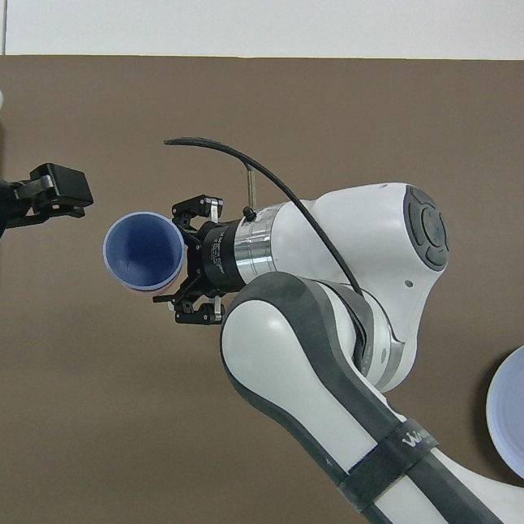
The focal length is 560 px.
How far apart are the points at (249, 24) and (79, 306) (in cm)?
53.5
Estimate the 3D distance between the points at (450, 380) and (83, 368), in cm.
55.8
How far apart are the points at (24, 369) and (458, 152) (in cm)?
75.8
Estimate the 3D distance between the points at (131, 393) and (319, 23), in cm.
67.0
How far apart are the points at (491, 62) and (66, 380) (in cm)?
84.2
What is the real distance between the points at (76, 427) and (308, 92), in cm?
63.7
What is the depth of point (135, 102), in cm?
89.2
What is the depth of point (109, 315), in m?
0.851
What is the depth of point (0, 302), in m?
0.850
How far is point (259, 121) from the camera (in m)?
0.888
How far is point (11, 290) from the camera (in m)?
0.853
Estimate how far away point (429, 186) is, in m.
0.881
